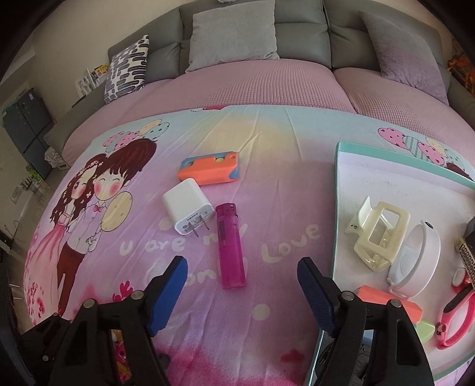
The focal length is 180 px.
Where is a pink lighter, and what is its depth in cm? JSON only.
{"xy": [233, 276], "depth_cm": 13.8}
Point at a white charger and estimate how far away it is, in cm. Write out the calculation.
Location: (188, 208)
Edge pixels: (171, 221), (206, 198)
Apparent size = √((206 − 171)² + (221 − 198)²) = 42 px
Physical size ≈ 4.0 cm
Distance from the camera = focal length × physical size / apparent size = 180 × 4.0 / 42 = 17.1 cm
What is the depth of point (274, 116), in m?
0.259
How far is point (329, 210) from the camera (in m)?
0.158
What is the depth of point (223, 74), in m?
0.461
